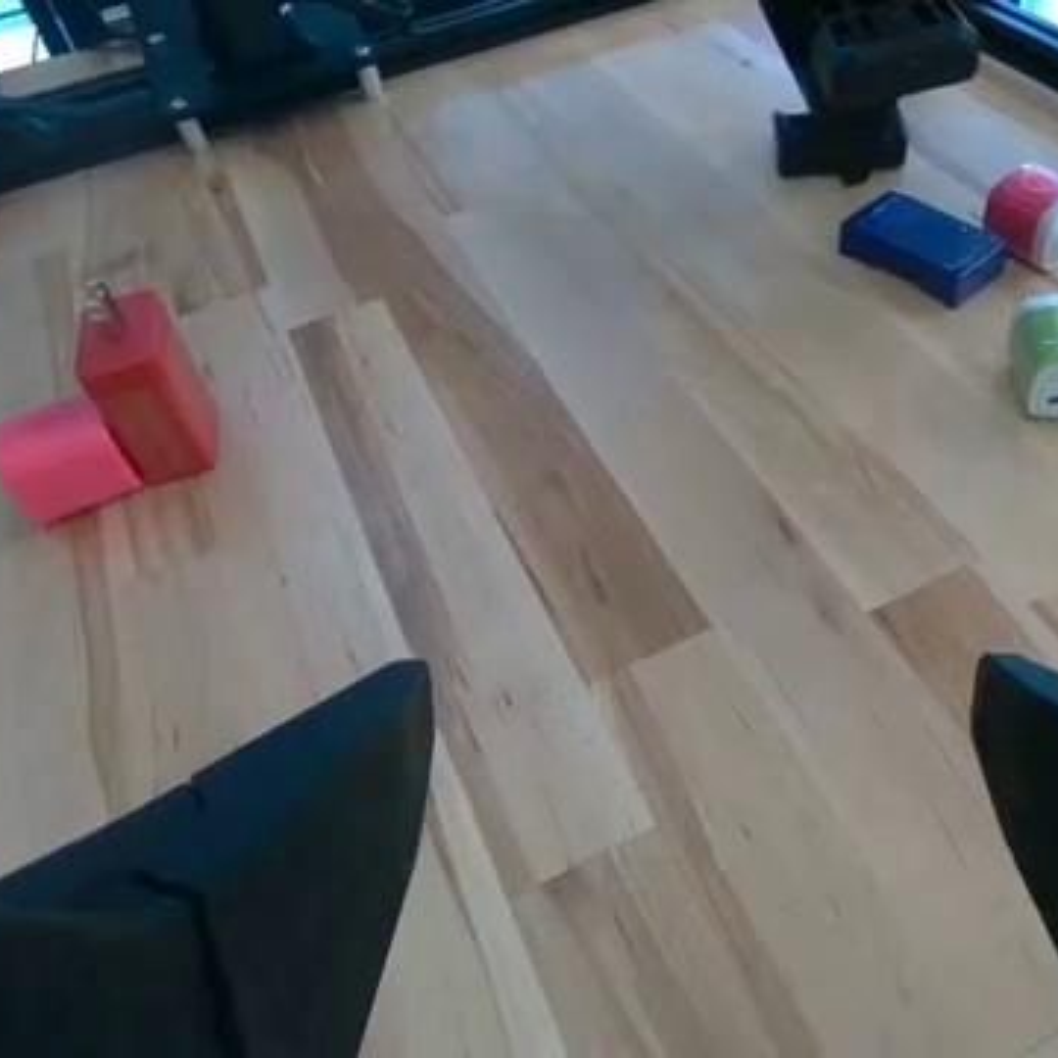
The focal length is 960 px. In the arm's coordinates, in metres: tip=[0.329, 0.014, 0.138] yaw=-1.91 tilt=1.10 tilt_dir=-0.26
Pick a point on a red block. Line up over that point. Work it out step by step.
Red block: pixel (139, 377)
Where the gripper would land: (779, 1039)
Error right in the image ≈ -0.201 m
Error up in the image ≈ 0.199 m
Image right, in the arm's axes = (cos(yaw), sin(yaw)) = (cos(-1.91), sin(-1.91)) = (-0.333, -0.943)
Image up, in the arm's axes = (-sin(yaw), cos(yaw)) = (0.943, -0.333)
Move = error right × image right + error up × image up = -0.201 × (-0.333, -0.943) + 0.199 × (0.943, -0.333) = (0.255, 0.123) m
Goal = tip + move = (0.329, 0.014) + (0.255, 0.123) = (0.584, 0.137) m
Length of the move = √(0.255² + 0.123²) = 0.283 m
Lined up already (within 0.02 m)? 0.283 ≥ 0.02, so no
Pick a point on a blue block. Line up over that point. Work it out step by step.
Blue block: pixel (897, 236)
Where the gripper would land: (779, 1039)
Error right in the image ≈ 0.078 m
Error up in the image ≈ 0.297 m
Image right, in the arm's axes = (cos(yaw), sin(yaw)) = (cos(-1.91), sin(-1.91)) = (-0.333, -0.943)
Image up, in the arm's axes = (-sin(yaw), cos(yaw)) = (0.943, -0.333)
Move = error right × image right + error up × image up = 0.078 × (-0.333, -0.943) + 0.297 × (0.943, -0.333) = (0.254, -0.172) m
Goal = tip + move = (0.329, 0.014) + (0.254, -0.172) = (0.583, -0.158) m
Length of the move = √(0.254² + (-0.172)²) = 0.307 m
Lined up already (within 0.02 m)? 0.307 ≥ 0.02, so no
